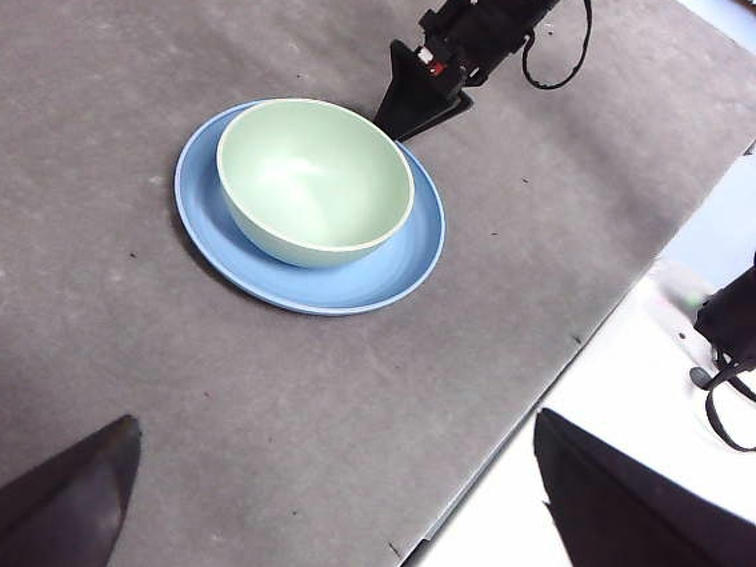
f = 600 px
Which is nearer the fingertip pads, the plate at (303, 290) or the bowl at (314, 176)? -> the plate
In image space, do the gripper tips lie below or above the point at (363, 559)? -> above
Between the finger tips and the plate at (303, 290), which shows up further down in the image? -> the finger tips
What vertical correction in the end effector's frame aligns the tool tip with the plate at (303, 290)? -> down: 78 mm
